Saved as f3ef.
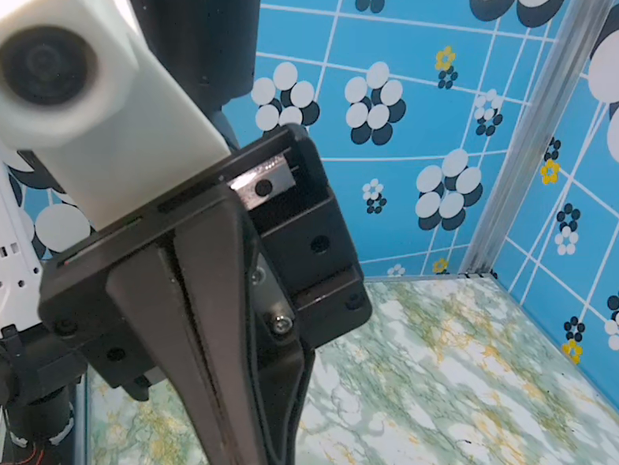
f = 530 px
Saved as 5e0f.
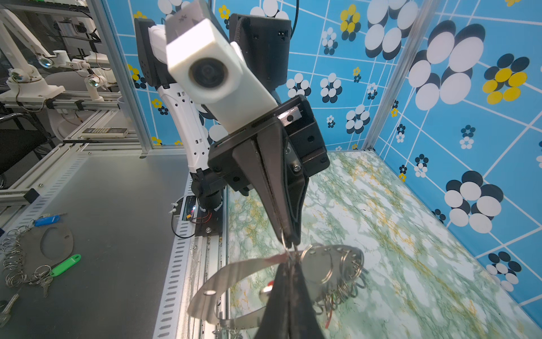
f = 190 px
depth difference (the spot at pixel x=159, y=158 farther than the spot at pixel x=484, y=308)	24.0 cm
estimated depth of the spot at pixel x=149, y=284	40.9 cm
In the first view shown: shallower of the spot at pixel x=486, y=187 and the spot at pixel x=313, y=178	The spot at pixel x=313, y=178
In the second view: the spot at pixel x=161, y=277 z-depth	42.2 cm
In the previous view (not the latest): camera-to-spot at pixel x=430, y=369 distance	75.6 cm
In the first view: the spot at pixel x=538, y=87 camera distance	93.2 cm
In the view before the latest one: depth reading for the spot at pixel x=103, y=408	57.3 cm
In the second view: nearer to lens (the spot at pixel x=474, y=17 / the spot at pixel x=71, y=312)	The spot at pixel x=71, y=312
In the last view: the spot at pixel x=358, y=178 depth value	77.4 cm
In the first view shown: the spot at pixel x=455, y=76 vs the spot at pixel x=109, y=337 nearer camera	The spot at pixel x=109, y=337
